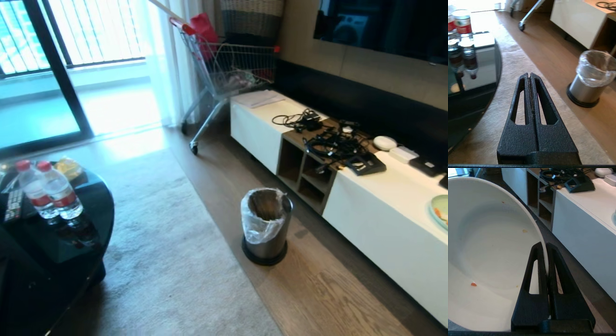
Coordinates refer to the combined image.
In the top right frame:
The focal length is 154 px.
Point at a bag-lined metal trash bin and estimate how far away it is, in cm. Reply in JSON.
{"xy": [592, 79], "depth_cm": 81.7}
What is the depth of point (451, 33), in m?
0.59
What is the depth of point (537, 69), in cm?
124.5
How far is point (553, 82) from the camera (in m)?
1.16
